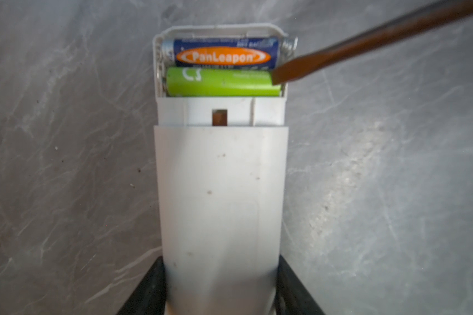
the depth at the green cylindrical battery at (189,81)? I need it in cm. Roughly 6.9 centimetres.
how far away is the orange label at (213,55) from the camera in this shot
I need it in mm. That's 68 millimetres.
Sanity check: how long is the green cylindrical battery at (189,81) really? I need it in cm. Estimated 3.9 centimetres.
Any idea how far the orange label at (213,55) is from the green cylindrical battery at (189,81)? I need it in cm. About 1.3 centimetres apart.
